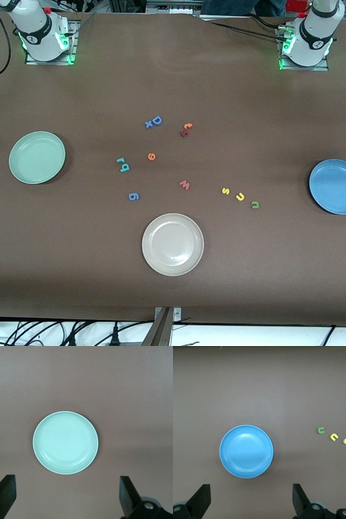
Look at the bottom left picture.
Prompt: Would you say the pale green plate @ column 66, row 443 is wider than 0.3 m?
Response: No.

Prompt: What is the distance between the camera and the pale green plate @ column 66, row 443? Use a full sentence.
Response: In this image, the depth of the pale green plate @ column 66, row 443 is roughly 55.5 cm.

